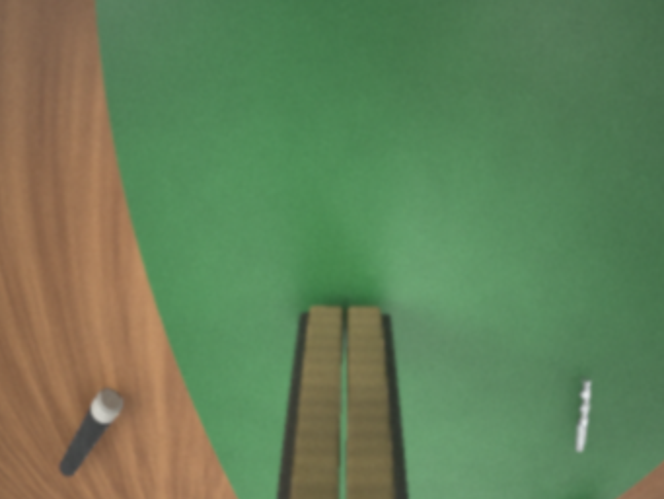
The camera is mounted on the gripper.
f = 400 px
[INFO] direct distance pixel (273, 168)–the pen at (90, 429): 10.3 cm
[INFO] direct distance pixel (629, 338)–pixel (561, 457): 8.0 cm
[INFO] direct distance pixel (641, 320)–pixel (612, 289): 2.3 cm
